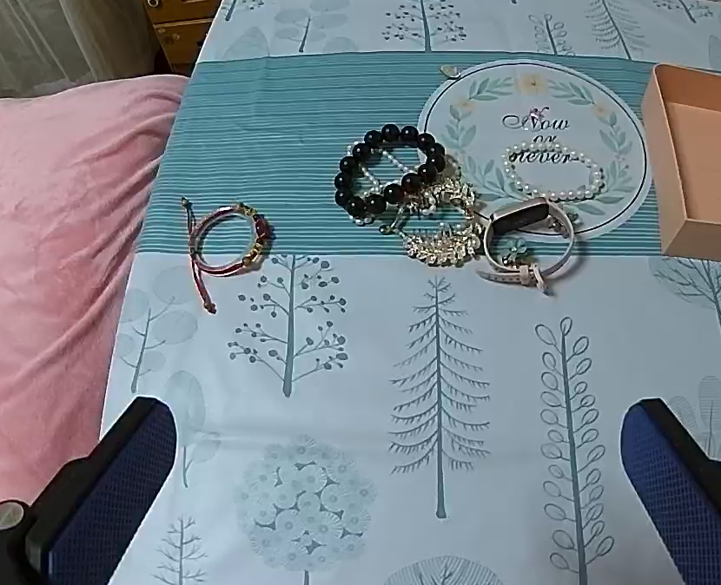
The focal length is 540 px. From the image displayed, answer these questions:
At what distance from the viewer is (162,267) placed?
40.4 centimetres

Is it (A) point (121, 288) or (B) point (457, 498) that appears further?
(A) point (121, 288)

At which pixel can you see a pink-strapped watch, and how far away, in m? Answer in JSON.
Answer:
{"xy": [523, 236], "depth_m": 0.380}

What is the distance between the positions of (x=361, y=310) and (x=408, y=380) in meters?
0.060

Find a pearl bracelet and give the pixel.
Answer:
(553, 175)

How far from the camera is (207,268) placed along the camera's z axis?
0.396 m

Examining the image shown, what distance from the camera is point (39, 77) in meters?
1.291

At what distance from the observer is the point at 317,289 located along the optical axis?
38.0cm

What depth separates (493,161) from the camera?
0.414 m

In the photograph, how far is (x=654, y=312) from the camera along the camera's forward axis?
0.341 meters

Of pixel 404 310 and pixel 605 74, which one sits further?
pixel 605 74

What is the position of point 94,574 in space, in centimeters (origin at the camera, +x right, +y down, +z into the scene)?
(-4.7, 5.0, 7.7)

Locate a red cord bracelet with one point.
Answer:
(227, 236)

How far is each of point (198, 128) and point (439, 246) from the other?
25.4 centimetres

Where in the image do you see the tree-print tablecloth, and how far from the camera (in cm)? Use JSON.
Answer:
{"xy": [466, 445], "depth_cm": 32.2}

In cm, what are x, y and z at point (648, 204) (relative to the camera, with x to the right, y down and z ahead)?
(23.0, -6.8, 38.0)

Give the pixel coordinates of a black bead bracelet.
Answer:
(386, 180)

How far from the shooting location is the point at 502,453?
316 mm

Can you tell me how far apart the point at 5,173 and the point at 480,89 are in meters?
0.673

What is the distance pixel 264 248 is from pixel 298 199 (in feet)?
0.161

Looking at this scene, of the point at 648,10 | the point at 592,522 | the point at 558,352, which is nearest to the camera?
the point at 592,522

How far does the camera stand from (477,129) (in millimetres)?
429
